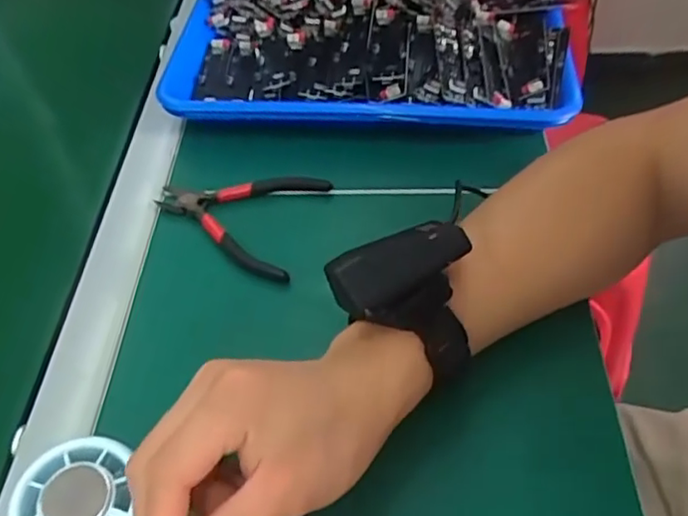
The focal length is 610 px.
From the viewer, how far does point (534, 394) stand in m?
0.358

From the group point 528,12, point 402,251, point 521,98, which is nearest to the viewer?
point 402,251

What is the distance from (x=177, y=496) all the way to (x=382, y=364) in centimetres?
11.0

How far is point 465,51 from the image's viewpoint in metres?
0.499

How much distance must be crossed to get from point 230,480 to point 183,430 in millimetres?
58

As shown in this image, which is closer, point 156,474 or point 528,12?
point 156,474

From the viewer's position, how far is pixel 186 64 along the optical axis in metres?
0.530

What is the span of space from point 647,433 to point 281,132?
0.394m

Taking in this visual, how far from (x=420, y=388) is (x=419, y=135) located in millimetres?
245

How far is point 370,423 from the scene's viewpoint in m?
0.282

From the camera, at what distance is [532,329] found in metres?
0.359

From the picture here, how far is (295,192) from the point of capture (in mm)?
462

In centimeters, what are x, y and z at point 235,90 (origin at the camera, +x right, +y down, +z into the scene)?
(-9.3, -14.4, 52.8)

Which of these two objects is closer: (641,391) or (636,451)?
(636,451)

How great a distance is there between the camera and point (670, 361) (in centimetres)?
103.1

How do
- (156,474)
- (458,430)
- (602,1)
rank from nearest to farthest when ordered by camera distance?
(156,474)
(458,430)
(602,1)

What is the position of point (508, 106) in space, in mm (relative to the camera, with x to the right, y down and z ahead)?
(126, -115, 465)

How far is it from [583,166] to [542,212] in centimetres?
4.3

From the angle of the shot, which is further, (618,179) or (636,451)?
(636,451)

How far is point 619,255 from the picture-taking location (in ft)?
1.179

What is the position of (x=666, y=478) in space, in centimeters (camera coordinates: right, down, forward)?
(25.8, 17.6, 49.1)

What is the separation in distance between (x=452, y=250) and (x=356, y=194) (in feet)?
0.556

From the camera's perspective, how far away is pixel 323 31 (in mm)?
549
